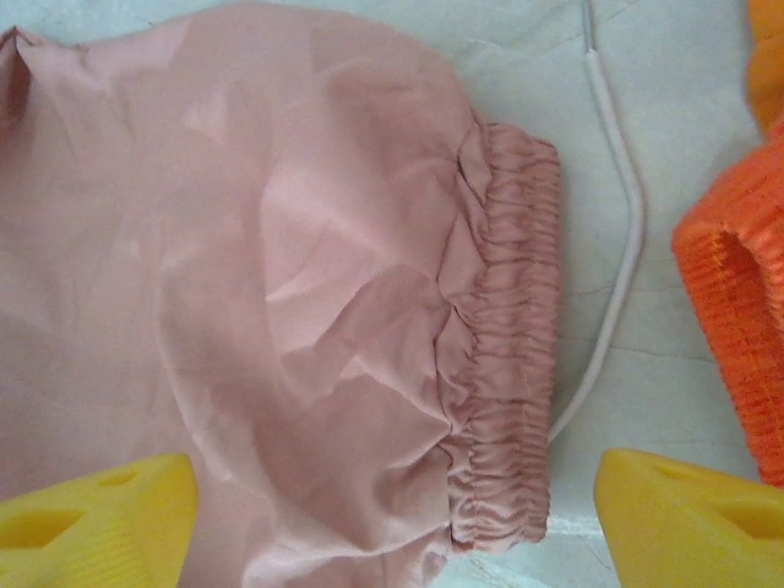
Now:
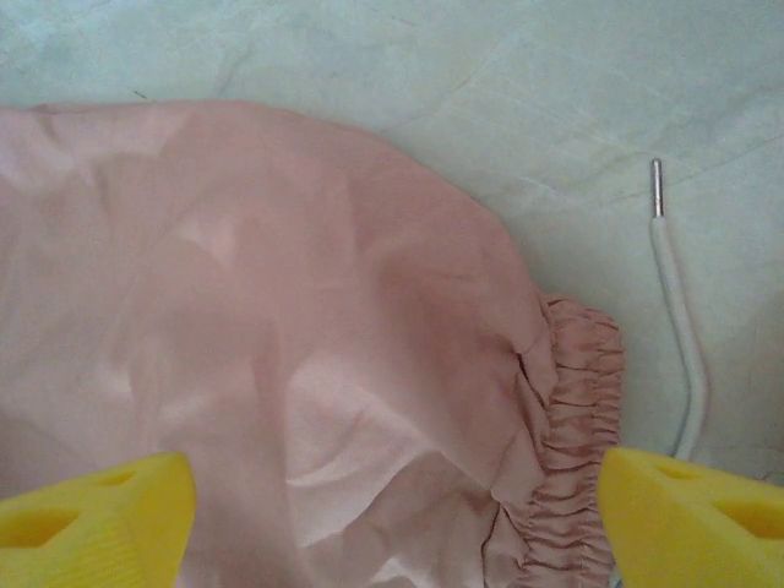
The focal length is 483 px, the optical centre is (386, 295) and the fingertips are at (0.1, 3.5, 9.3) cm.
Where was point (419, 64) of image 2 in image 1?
out of view
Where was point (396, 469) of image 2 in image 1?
[359, 281]
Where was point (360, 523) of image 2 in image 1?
[332, 337]
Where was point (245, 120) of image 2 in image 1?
[232, 11]
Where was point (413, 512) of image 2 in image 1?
[376, 324]
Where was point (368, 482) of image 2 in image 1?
[334, 292]
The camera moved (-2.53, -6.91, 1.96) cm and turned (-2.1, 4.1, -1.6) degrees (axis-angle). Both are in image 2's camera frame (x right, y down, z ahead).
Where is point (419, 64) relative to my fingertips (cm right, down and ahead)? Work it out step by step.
Same point in image 1: out of view, so can't triangulate
Depth by eye ≈ 18.8 cm
Right of the camera = (x - centre x) · depth / focal length = (419 - 386) · 18.8 / 483 = 1.3 cm
Down from the camera = (y - centre y) · depth / focal length = (64 - 295) · 18.8 / 483 = -9.0 cm
From the fingertips = (right, down, depth) - fingertips = (1.3, -9.0, 18.8) - (0.1, 3.5, 9.3) = (1.2, -12.5, 9.5) cm
Would the fingertips close on that exact spot? no
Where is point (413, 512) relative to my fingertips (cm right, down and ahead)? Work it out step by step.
Same point in image 1: (376, 324)
Lens distortion: small
Without the rotation = (376, 324) rotated by (2.1, -4.1, 1.6) degrees = (341, 306)
Disparity in y = 306 - 512 = -206 px
Pixels from centre = 306 - 295 = 11 px
Depth = (focal length · move down - pixels from centre · move ahead) / disparity = (483 · (-6.91) - 11 · 1.96) / (-206) = (-3337.53 - 21.56) / (-206) = -3359.09 / (-206) = 16.3 cm
Right of the camera = (x - centre x) · depth / focal length = (413 - 386) · 16.3 / 483 = 0.9 cm
Down from the camera = (y - centre y) · depth / focal length = (512 - 295) · 16.3 / 483 = 7.3 cm
From the fingertips = (right, down, depth) - fingertips = (0.9, 7.3, 16.3) - (0.1, 3.5, 9.3) = (0.8, 3.8, 7.0) cm
Would the fingertips close on that exact spot? no
